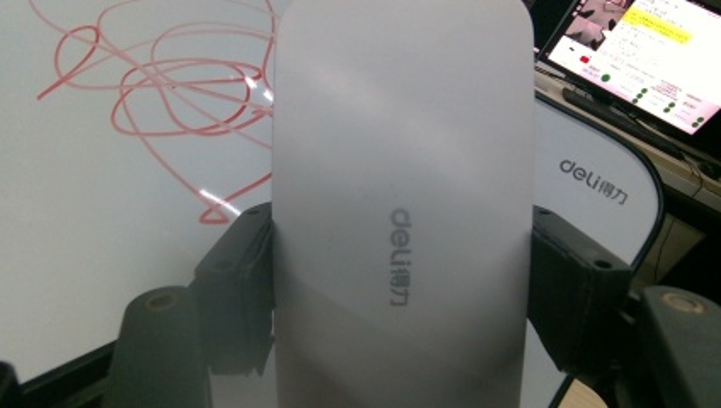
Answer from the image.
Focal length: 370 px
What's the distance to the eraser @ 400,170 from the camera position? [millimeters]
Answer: approx. 82 mm
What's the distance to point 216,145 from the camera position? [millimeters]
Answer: approx. 175 mm
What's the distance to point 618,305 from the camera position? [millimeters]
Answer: approx. 68 mm
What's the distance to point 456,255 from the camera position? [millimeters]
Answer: approx. 83 mm
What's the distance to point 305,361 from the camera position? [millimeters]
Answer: approx. 87 mm
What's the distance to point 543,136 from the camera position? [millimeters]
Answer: approx. 160 mm
